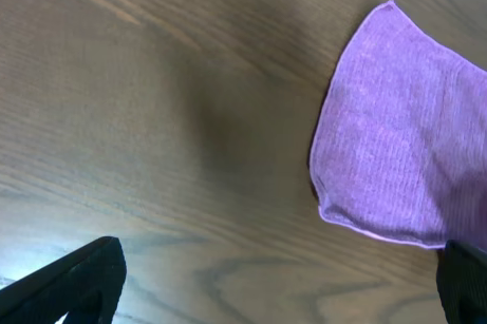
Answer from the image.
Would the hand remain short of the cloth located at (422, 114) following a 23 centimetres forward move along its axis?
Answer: Yes
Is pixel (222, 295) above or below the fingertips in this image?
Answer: Below
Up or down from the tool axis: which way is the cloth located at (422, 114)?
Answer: Down
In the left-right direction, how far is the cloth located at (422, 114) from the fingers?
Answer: 18.8 centimetres to the right
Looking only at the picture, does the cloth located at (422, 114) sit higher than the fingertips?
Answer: Yes
